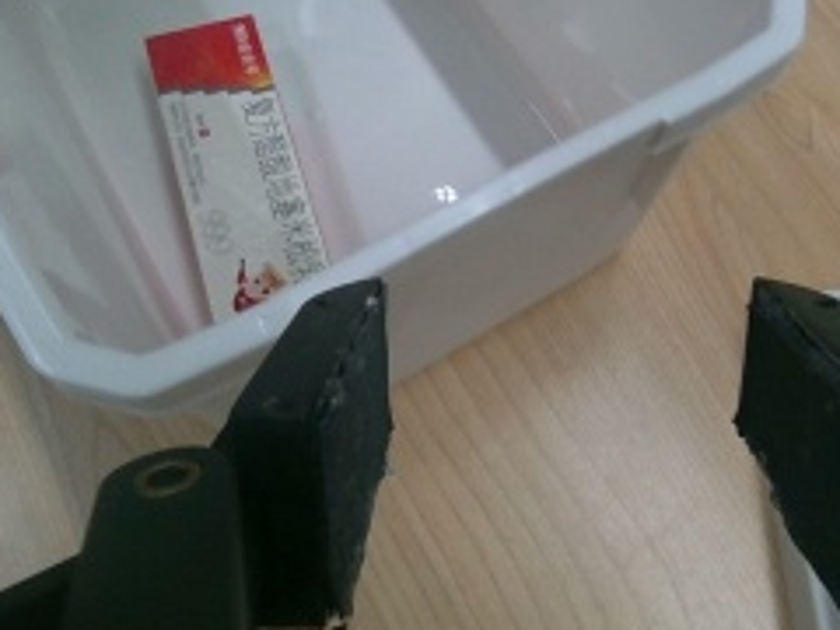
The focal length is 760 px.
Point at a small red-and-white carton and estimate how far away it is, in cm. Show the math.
Pixel: (239, 162)
Edges: (180, 178), (292, 150)
Apparent size = √((292 − 180)² + (178 − 150)²) = 115 px
Actual size ≈ 3.8 cm
Depth = focal length × actual size ÷ apparent size = 760 × 3.8 ÷ 115 = 25.1 cm
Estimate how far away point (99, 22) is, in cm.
30.2
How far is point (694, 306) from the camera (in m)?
0.28
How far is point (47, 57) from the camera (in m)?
0.29
